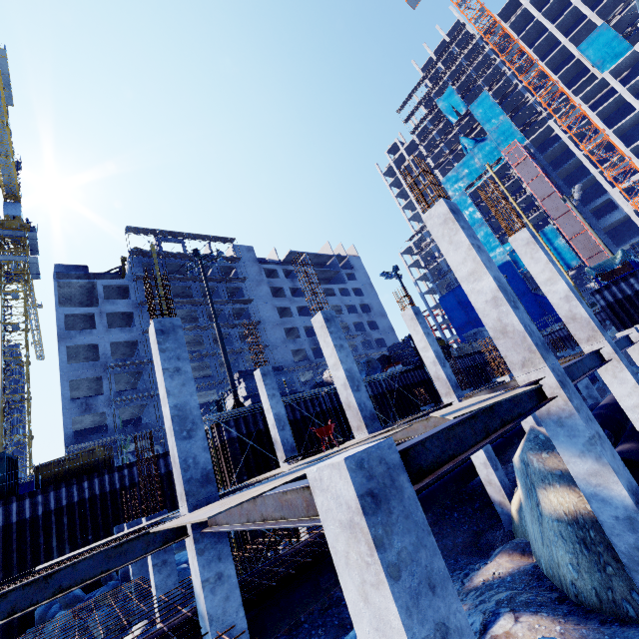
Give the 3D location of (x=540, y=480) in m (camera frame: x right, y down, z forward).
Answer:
(5.13, 3.74, 7.41)

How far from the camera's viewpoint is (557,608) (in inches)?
241

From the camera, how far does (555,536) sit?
6.81m

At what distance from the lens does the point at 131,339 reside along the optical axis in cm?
3881

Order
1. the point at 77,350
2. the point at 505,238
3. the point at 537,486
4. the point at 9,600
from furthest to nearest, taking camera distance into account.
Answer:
the point at 505,238 > the point at 77,350 > the point at 537,486 > the point at 9,600

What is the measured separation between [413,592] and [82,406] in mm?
40400

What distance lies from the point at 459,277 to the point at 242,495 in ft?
19.2

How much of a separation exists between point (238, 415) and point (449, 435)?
15058mm

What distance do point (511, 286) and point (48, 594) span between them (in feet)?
221

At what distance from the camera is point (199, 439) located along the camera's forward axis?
6.66m

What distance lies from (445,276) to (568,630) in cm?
6846

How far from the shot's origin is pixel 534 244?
32.9 ft

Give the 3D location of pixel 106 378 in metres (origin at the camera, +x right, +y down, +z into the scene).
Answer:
(-23.62, 6.58, 35.41)

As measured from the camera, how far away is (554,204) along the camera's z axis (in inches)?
2045

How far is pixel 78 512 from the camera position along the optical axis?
1773 cm

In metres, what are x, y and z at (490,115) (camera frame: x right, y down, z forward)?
(33.95, -40.48, 63.34)

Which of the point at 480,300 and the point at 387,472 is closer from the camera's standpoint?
the point at 387,472

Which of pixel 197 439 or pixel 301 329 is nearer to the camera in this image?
pixel 197 439

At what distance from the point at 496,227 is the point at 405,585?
247 ft

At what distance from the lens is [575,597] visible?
6258 millimetres

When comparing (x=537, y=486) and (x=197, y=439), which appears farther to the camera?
(x=537, y=486)

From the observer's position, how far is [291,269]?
60500 millimetres

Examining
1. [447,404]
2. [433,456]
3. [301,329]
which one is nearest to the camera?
[433,456]
